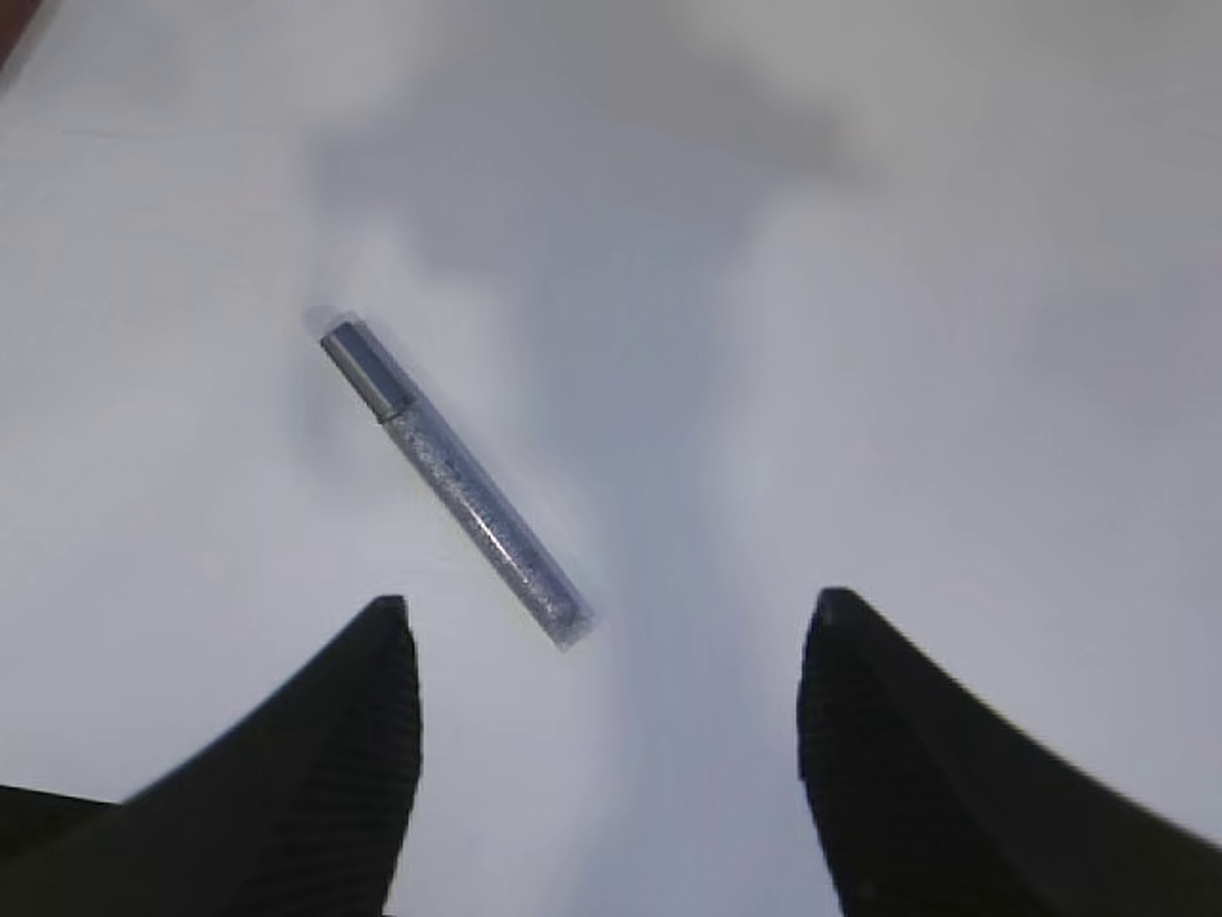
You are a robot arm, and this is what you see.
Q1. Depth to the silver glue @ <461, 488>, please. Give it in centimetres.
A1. It's about 30.2 cm away.

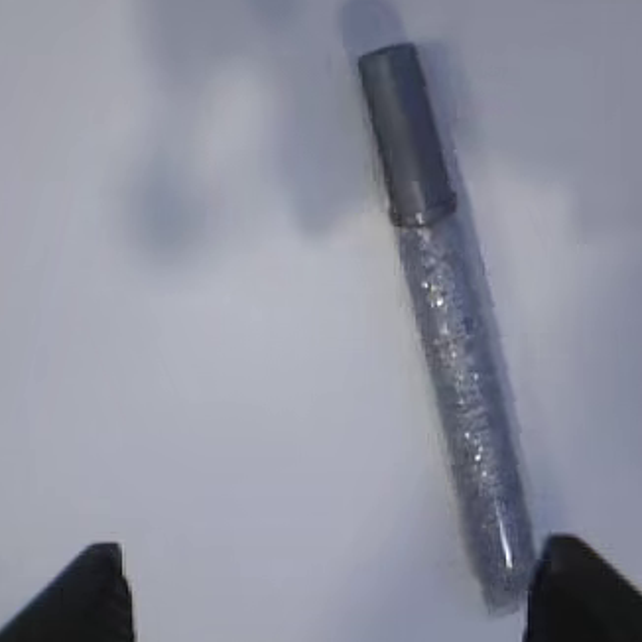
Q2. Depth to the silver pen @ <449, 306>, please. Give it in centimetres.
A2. It's about 19.6 cm away.

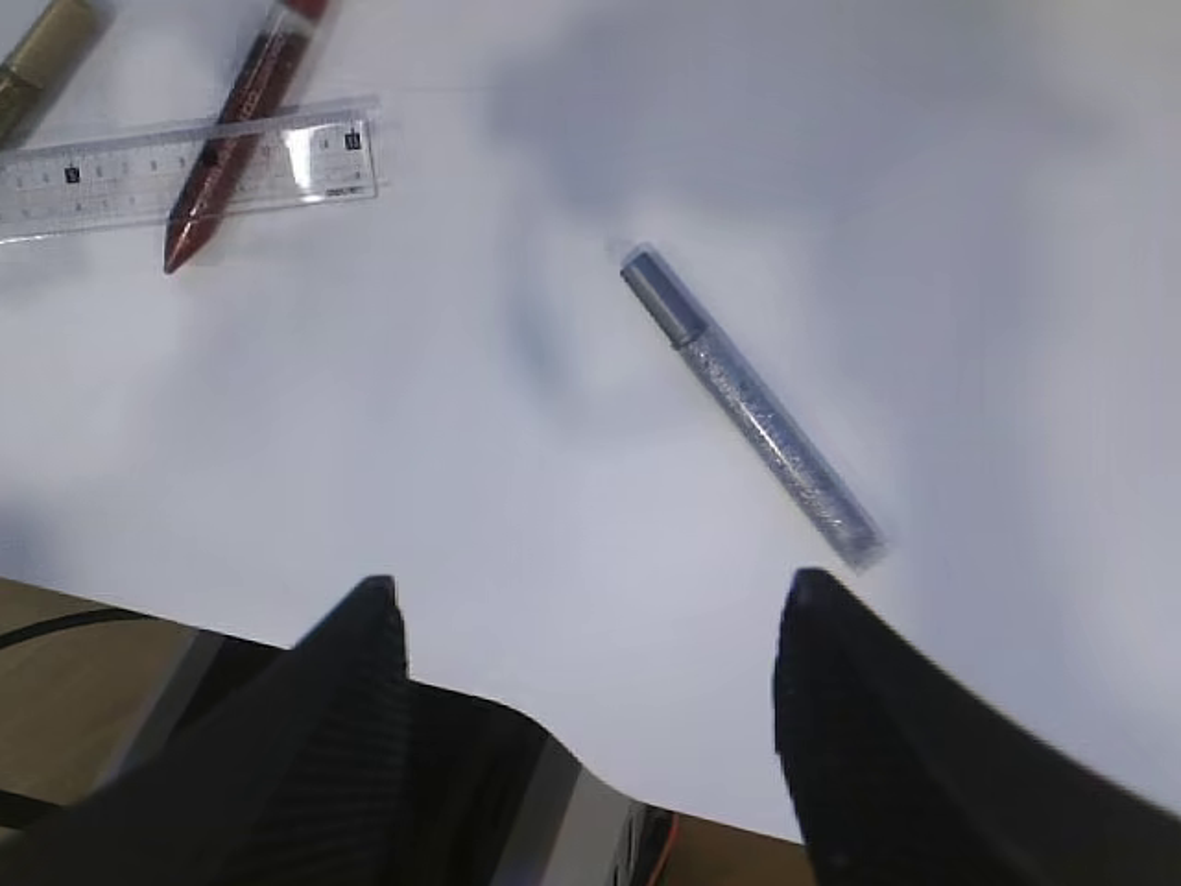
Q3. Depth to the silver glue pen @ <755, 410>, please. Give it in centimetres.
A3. It's about 29.8 cm away.

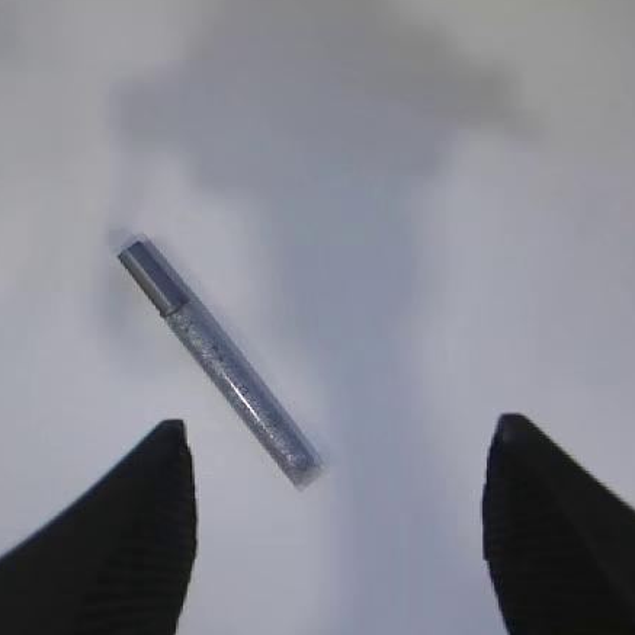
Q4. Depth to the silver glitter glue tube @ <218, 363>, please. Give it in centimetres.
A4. It's about 30.4 cm away.

